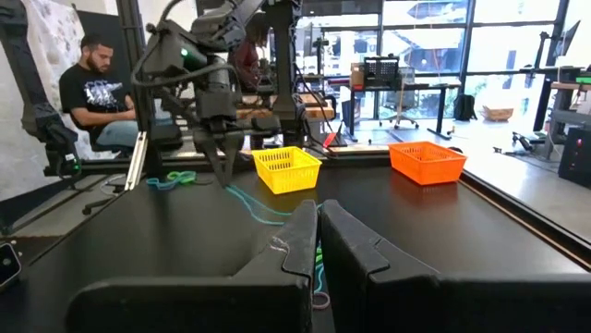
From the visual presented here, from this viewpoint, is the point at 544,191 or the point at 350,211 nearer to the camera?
the point at 350,211

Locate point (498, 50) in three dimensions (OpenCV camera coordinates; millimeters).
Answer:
(2438, -1371, 3544)

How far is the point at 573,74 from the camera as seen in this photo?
110.31 inches

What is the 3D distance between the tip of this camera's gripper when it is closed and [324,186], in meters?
0.52

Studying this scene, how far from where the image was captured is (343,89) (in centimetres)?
363.8

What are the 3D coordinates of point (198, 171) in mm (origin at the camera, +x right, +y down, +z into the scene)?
(-249, 16, 778)

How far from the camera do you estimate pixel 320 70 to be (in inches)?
137.56

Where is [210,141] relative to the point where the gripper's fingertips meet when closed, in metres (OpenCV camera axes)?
(-0.134, -0.053, 0.332)

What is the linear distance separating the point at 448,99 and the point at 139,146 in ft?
12.79

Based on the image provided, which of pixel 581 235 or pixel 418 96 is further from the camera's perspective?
pixel 418 96

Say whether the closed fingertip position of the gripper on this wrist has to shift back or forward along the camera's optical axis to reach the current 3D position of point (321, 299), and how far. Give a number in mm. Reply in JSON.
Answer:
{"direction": "forward", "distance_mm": 218}

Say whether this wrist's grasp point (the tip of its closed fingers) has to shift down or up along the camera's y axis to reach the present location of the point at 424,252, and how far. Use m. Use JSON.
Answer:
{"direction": "down", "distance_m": 0.097}

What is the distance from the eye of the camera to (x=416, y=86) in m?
3.45

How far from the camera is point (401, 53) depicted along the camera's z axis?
3639mm

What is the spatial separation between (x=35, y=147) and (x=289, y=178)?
2.65 metres

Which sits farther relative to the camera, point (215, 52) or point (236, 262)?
point (215, 52)

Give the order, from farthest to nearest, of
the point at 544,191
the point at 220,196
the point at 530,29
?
the point at 530,29
the point at 544,191
the point at 220,196

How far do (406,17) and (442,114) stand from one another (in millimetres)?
1230

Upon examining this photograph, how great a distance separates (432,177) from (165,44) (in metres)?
0.55

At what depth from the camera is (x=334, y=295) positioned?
0.09 m

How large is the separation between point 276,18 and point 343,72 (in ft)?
10.48

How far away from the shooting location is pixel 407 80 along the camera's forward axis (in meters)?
3.48

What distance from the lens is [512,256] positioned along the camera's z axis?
0.38 meters

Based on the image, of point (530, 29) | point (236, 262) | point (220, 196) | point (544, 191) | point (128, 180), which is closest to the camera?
point (236, 262)

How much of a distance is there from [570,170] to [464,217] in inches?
114.92

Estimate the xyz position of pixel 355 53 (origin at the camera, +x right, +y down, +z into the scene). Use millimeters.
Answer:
(750, -1358, 3626)

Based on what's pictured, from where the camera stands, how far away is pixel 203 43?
0.44 metres
